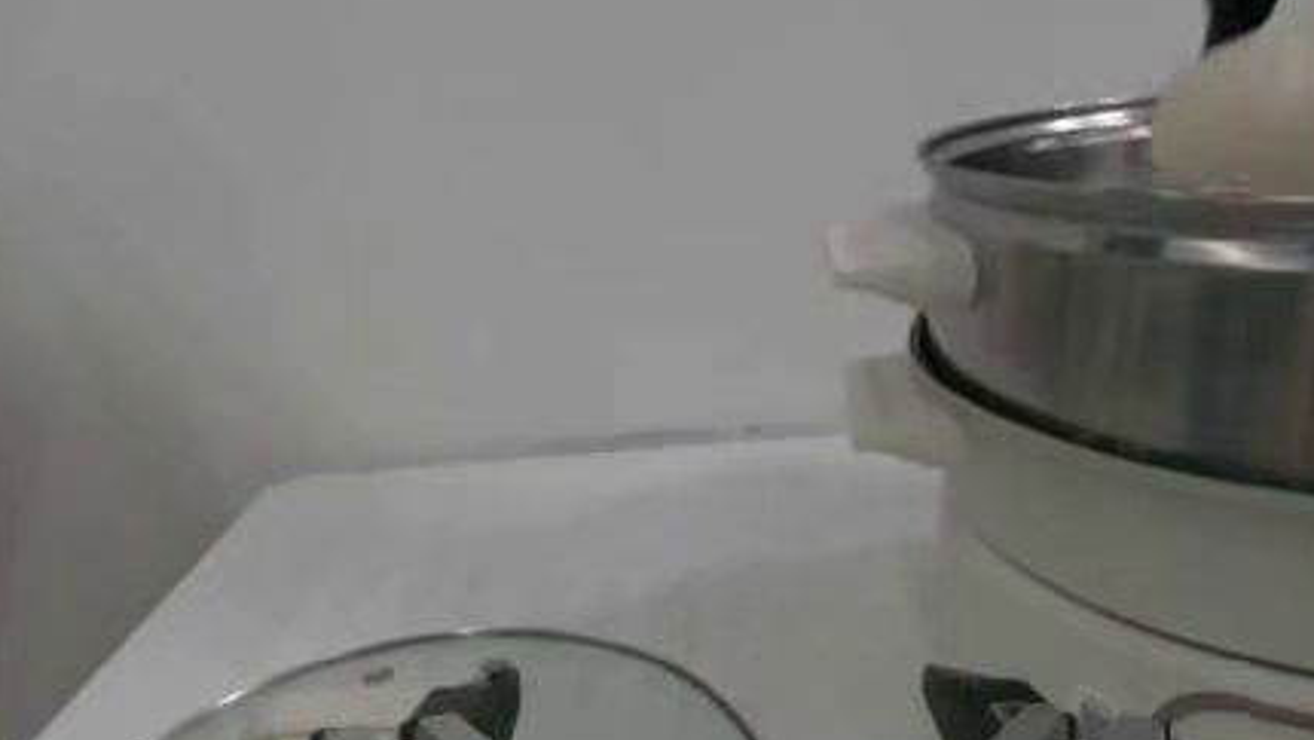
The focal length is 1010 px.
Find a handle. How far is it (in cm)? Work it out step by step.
Position in the image: (896, 255)
Opposite edges: (826, 256), (973, 256)
Span in the image = 973 - 826 = 147 px
Actual span: about 5.0 cm
Depth = focal length * actual span / span in the image = 1010 * 5.0 / 147 = 34.4 cm
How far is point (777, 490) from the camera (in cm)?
61.9
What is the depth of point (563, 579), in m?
0.54
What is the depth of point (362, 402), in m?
0.69
